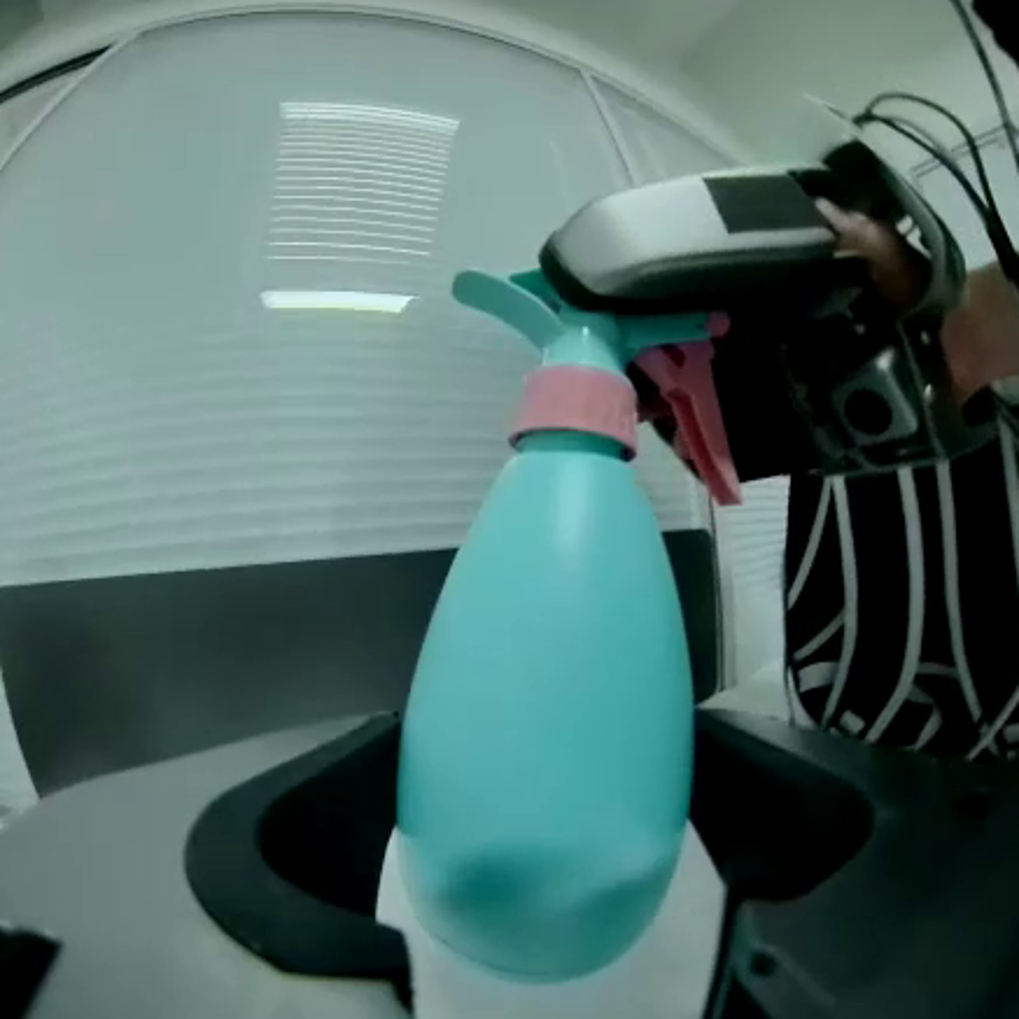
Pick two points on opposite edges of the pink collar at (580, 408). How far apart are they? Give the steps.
True size ≈ 3.1 cm
Edge pixels: (522, 403), (635, 414)
Size in pixels = sqrt((635 - 522)^2 + (414 - 403)^2) = 114 px
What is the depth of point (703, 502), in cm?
52.3
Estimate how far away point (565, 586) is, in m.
0.074
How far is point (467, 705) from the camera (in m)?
0.072
